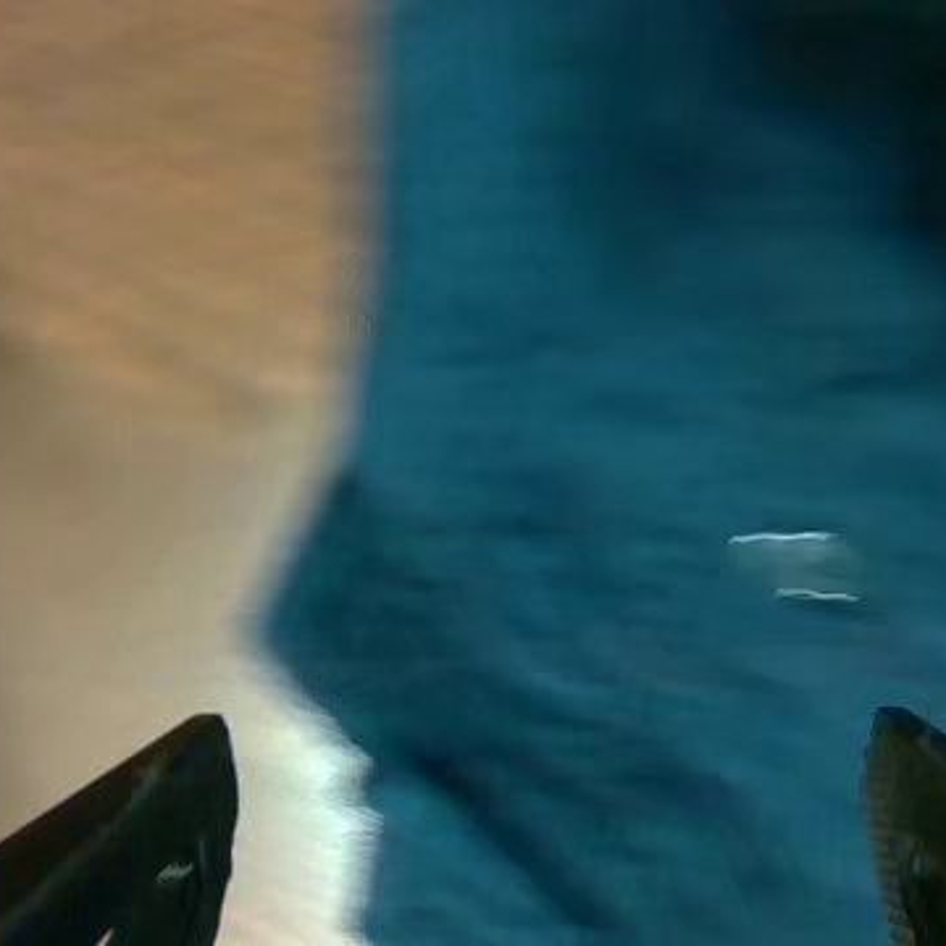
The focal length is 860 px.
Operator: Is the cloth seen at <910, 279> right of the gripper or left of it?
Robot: right
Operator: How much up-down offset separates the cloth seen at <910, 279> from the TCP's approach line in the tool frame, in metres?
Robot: 0.029 meters up
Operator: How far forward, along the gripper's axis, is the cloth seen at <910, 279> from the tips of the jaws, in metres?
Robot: around 0.127 meters
